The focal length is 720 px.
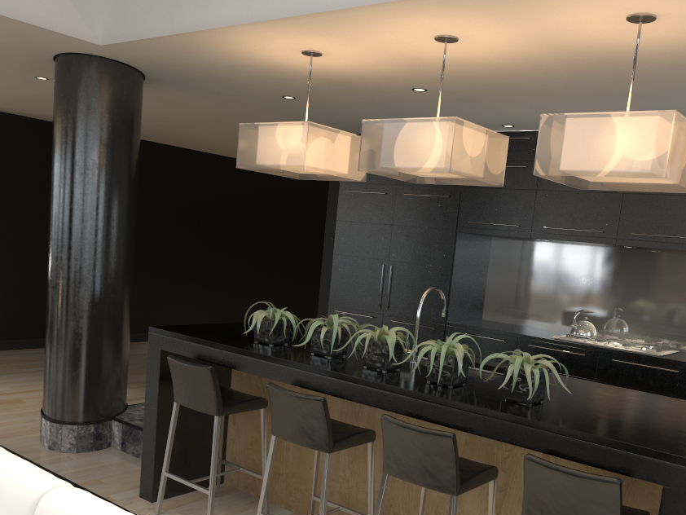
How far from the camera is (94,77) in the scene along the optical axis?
4986 mm

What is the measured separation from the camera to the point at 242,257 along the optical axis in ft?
37.3

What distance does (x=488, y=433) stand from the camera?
113 inches

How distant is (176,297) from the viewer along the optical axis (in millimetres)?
10444

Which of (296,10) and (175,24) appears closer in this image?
(296,10)

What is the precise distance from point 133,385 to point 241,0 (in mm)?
4633

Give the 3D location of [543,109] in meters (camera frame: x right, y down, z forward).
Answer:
(1.43, -1.04, 5.26)

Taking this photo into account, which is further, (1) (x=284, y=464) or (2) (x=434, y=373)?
(1) (x=284, y=464)

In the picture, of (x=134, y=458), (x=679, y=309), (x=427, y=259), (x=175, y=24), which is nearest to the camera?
(x=175, y=24)

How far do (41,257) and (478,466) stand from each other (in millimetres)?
7165

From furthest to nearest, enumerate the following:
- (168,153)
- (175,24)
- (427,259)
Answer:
1. (168,153)
2. (427,259)
3. (175,24)

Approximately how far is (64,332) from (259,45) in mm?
2387

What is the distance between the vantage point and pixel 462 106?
5.44m

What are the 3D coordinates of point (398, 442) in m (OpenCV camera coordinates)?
(0.24, 0.79, 3.03)

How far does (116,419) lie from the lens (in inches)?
205

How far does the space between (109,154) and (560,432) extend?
368 cm

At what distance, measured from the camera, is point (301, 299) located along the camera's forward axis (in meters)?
12.6

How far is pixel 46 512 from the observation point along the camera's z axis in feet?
7.32

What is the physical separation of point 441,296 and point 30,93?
481 centimetres

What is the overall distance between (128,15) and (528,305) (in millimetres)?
4266

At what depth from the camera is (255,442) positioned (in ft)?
14.8

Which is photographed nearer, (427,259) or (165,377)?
(165,377)

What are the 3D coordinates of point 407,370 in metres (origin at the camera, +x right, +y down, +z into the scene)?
(0.33, 0.57, 3.61)
